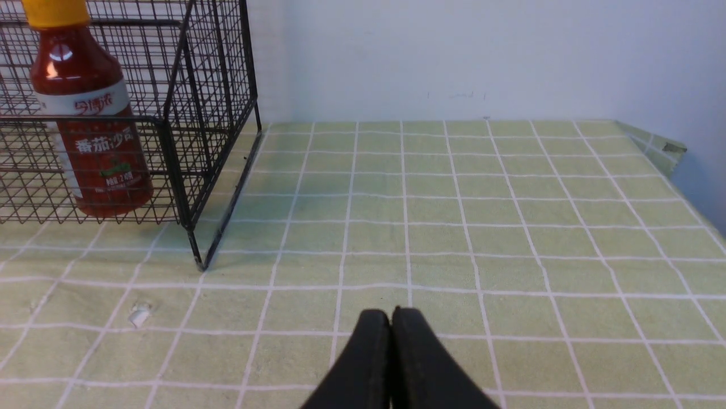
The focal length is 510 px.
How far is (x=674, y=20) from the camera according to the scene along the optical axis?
51.7cm

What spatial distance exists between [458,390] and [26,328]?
13.23 inches

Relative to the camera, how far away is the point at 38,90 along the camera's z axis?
311 mm

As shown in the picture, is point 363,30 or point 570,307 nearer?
point 570,307

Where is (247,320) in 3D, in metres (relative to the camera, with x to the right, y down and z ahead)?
(-0.074, 0.071, 0.329)

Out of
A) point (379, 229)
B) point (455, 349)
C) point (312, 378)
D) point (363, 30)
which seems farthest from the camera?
point (363, 30)

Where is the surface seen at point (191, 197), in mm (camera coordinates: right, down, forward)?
(-142, -10, 425)

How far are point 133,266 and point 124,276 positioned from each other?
11 millimetres

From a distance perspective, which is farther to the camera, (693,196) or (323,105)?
(693,196)

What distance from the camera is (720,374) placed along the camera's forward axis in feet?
0.988

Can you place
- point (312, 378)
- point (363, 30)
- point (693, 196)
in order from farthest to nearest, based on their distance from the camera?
point (693, 196)
point (363, 30)
point (312, 378)

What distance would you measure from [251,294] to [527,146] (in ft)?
1.083

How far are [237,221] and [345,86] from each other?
210mm

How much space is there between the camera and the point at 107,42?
1.681 ft

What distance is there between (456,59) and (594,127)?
0.575ft

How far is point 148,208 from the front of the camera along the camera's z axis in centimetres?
42.3

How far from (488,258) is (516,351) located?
8.8 centimetres

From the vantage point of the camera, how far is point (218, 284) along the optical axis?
356 millimetres

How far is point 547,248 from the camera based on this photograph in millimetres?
395

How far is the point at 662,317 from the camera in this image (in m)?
0.337

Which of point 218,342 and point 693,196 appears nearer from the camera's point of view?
point 218,342

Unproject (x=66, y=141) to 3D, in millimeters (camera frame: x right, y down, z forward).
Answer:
(-190, -44, 330)

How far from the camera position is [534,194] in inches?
18.05
